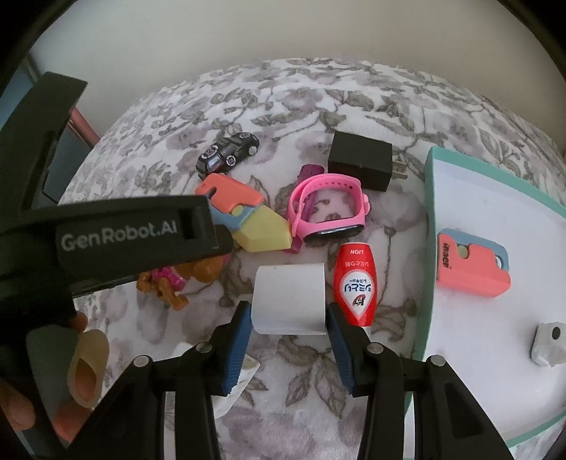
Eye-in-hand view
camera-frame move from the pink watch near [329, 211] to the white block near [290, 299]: 0.03 metres left, 0.06 metres down and 0.05 metres back
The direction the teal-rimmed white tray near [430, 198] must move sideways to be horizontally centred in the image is left.
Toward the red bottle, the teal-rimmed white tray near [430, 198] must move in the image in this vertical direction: down.
